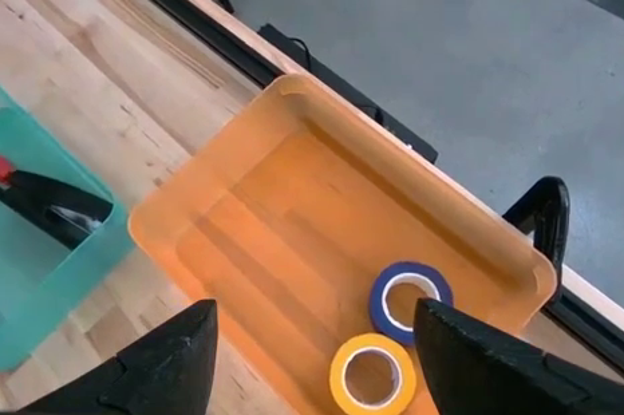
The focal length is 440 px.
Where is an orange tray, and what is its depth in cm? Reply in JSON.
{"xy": [304, 202], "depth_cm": 38.5}
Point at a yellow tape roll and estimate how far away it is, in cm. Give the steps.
Position in the image: (367, 343)
Opposite edges: (333, 359), (411, 398)
Size in the image = √((411 − 333)² + (398 − 359)²) = 87 px
Real size ≈ 6.0 cm
Depth = focal length × real size ÷ size in the image = 440 × 6.0 ÷ 87 = 30.3 cm
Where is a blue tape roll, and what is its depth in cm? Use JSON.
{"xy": [405, 272], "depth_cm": 33.4}
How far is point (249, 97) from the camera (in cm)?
43.0
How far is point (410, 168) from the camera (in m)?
0.336
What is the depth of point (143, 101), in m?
0.444
